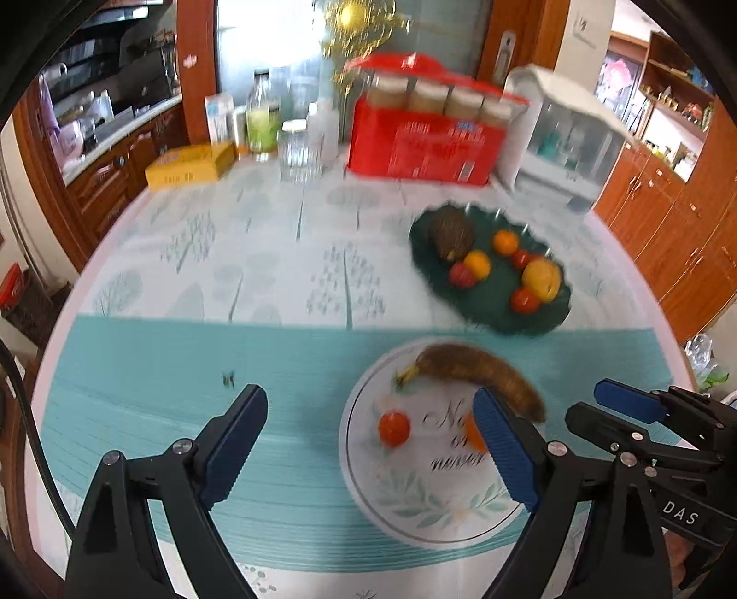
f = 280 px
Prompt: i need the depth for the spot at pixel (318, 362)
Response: It's 26.0 centimetres away.

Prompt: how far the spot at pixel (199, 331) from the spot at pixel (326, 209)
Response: That's roughly 25.3 centimetres.

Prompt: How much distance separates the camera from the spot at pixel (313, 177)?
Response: Somewhere near 46.1 centimetres.

